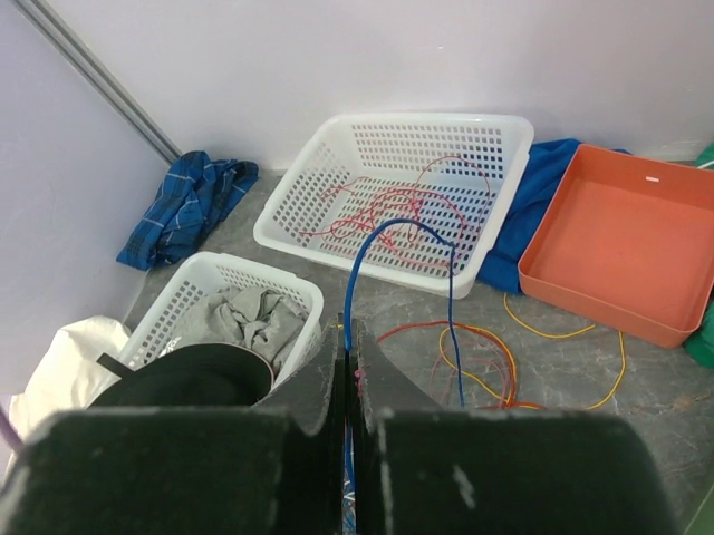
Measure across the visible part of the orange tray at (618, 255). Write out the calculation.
Physical size ≈ 20.7 cm
Edges: (598, 322), (658, 161)
Apparent size = sqrt((658 - 598)^2 + (322 - 161)^2) = 172 px
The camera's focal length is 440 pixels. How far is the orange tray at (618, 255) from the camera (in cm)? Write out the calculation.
Distance = focal length * physical size / apparent size = 440 * 20.7 / 172 = 53.0 cm
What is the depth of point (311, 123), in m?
0.756
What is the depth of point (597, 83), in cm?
54.9
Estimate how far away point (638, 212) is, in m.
0.554
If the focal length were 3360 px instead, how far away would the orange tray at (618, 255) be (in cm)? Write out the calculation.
Distance = focal length * physical size / apparent size = 3360 * 20.7 / 172 = 404.4 cm
